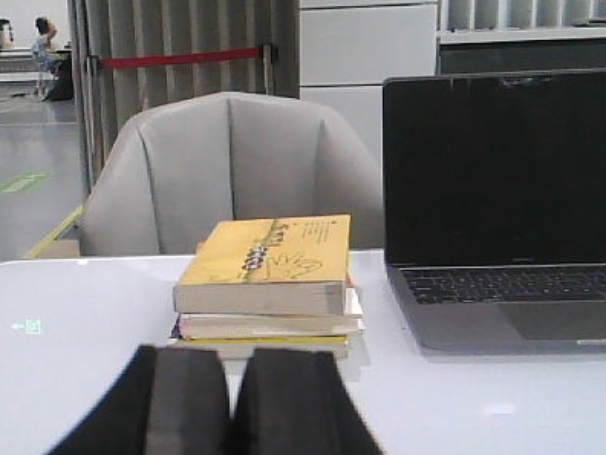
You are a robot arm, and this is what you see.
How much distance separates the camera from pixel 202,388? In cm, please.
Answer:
That's 10.5 cm.
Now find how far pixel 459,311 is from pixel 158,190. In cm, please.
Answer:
About 58.8 cm apart.
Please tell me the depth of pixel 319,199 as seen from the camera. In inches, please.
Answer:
Its depth is about 46.1 in.
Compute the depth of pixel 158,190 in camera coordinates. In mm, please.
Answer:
I'd estimate 1146 mm.
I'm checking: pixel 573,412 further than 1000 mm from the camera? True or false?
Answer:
False
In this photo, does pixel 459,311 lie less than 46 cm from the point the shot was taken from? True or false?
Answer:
False
